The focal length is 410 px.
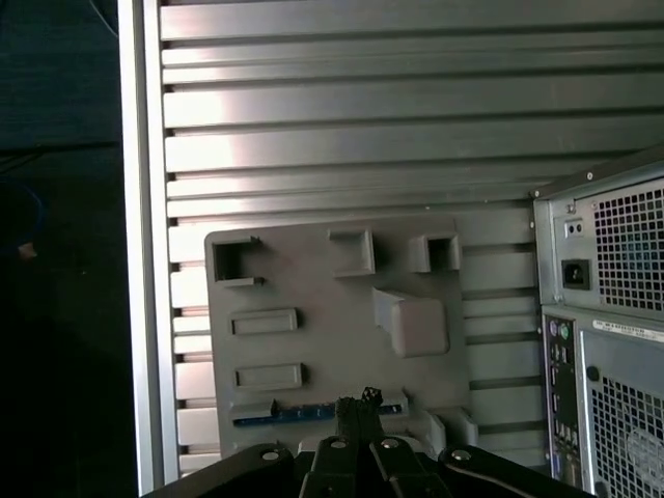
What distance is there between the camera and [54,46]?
1211mm

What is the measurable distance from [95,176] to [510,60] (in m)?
1.176

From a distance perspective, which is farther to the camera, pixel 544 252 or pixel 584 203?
pixel 544 252

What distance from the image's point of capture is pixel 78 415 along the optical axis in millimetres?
1163

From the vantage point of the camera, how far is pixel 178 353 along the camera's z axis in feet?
1.175

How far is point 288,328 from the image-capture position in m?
0.342

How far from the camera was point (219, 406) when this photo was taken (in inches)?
13.76

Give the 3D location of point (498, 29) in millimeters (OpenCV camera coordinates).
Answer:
(153, -205, 370)

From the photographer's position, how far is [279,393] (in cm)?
35.0

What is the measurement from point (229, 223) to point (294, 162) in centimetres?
7.8

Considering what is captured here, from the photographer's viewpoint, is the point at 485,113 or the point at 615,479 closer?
the point at 615,479

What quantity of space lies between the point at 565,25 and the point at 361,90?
0.197m

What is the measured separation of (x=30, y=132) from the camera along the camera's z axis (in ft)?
3.929

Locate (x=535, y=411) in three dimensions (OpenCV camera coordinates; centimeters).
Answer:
(18.2, 13.9, 36.2)

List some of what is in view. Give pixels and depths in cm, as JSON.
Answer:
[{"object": "grey holder plate", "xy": [312, 281], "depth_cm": 35.3}]

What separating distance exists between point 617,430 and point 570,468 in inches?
3.02

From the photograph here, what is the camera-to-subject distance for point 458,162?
368 millimetres

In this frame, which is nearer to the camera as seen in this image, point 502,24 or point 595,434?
point 595,434
